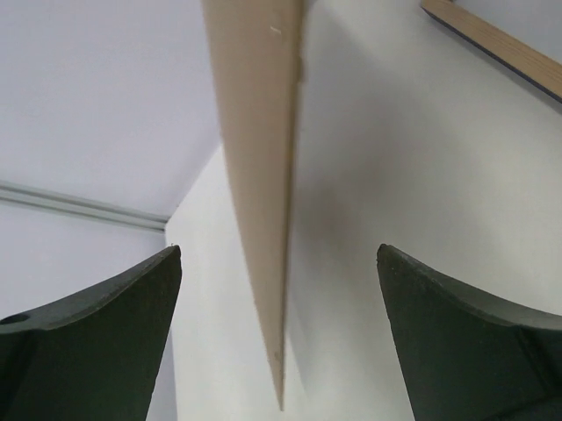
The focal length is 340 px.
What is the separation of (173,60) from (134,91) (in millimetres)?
85

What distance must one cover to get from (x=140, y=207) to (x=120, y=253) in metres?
0.110

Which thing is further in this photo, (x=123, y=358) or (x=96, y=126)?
(x=96, y=126)

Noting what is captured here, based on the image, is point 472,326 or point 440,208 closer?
point 472,326

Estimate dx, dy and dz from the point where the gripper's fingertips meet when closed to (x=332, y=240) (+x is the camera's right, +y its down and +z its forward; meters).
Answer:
(0.054, 0.018, 0.214)

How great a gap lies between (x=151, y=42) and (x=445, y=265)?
0.502 metres

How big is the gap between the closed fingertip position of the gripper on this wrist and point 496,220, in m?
0.178

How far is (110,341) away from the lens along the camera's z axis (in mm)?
86

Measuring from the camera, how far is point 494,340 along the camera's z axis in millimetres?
67

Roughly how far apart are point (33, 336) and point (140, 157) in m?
0.651

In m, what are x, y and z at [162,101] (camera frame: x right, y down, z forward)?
(-0.206, -0.181, 0.584)

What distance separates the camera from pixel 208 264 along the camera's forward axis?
569 mm

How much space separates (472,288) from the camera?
0.095m

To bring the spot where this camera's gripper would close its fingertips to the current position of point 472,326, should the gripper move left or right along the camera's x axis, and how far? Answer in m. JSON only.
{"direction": "right", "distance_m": 0.044}

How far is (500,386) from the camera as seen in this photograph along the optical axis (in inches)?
2.58

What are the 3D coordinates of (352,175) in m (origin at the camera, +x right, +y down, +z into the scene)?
(0.073, -0.034, 0.363)

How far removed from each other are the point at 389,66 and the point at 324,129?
101 mm

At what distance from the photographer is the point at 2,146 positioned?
1.855ft

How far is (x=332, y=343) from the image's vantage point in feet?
1.073

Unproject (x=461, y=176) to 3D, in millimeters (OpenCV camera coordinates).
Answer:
(140, -24, 268)

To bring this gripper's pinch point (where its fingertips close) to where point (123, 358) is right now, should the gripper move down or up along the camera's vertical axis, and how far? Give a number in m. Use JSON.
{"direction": "down", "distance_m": 0.024}

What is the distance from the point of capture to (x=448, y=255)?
26.1cm

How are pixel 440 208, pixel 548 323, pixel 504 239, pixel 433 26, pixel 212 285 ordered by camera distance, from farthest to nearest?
pixel 212 285
pixel 433 26
pixel 440 208
pixel 504 239
pixel 548 323

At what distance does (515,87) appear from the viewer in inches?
9.92

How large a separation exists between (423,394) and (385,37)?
37.3 cm

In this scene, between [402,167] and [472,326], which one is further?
[402,167]

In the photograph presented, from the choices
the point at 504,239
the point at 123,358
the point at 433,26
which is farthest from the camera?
the point at 433,26
